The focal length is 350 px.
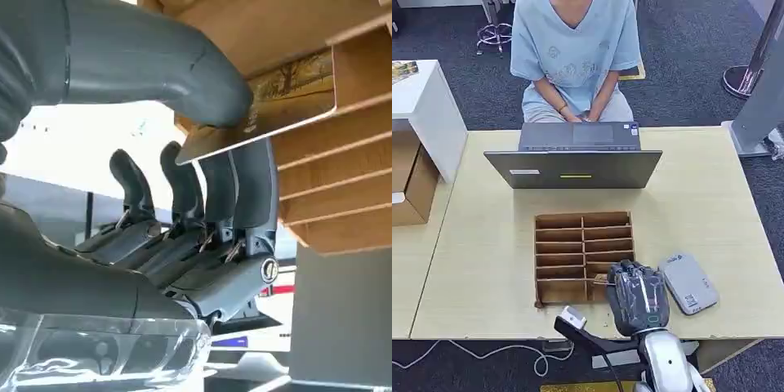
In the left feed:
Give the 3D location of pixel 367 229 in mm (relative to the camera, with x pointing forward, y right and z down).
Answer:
(210, 108, 21)

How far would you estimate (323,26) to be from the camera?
122 mm

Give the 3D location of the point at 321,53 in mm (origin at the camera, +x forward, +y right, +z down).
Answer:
(120, 44, -51)

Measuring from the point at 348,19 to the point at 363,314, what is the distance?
25.4 centimetres

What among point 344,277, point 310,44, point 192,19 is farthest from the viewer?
point 344,277

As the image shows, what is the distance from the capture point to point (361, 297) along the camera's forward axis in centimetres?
29.4

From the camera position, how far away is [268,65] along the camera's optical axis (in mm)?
135

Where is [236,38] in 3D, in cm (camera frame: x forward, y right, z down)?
(15.2, 1.8, -6.8)

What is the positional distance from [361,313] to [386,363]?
4.3 centimetres

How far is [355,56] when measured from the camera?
145 millimetres

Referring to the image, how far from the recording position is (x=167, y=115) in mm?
288

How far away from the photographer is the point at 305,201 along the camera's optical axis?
213 millimetres

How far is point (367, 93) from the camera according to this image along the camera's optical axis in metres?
0.135

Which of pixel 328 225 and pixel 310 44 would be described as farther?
pixel 328 225

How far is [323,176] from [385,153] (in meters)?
0.034

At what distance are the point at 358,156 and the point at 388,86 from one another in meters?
0.050

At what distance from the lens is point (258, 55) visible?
14.0cm

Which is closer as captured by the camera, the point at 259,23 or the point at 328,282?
the point at 259,23

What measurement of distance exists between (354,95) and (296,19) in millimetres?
38

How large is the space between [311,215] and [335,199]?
0.058ft

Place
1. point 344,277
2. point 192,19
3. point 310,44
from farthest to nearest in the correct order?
point 344,277 → point 192,19 → point 310,44

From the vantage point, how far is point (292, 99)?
11.3 cm

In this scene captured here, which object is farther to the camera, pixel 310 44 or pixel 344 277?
pixel 344 277
